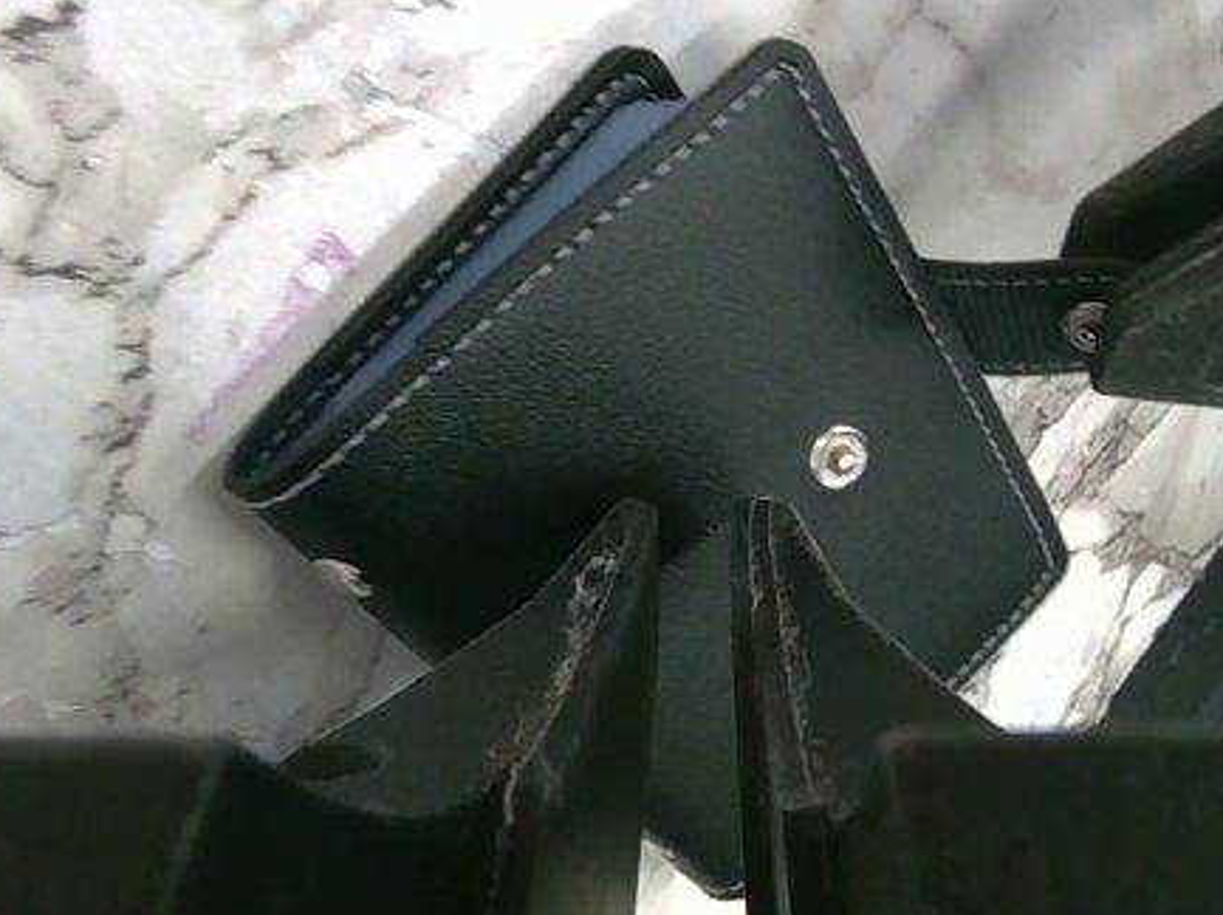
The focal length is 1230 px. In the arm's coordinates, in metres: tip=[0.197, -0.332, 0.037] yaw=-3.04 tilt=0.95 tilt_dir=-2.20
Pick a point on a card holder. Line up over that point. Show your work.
Card holder: at (684, 331)
Where the gripper would land: (590, 484)
Error right in the image ≈ 0.002 m
Error up in the image ≈ 0.024 m
Image right, in the arm's axes = (cos(yaw), sin(yaw)) = (cos(-3.04), sin(-3.04)) = (-0.995, -0.101)
Image up, in the arm's axes = (-sin(yaw), cos(yaw)) = (0.101, -0.995)
Move = error right * image right + error up * image up = 0.002 * (-0.995, -0.101) + 0.024 * (0.101, -0.995) = (0.000, -0.024) m
Goal = tip + move = (0.197, -0.332) + (0.000, -0.024) = (0.197, -0.356) m
Distance to move = sqrt(0.000^2 + (-0.024)^2) = 0.024 m
Lined up already (within 0.02 m)? 0.024 >= 0.02, so no
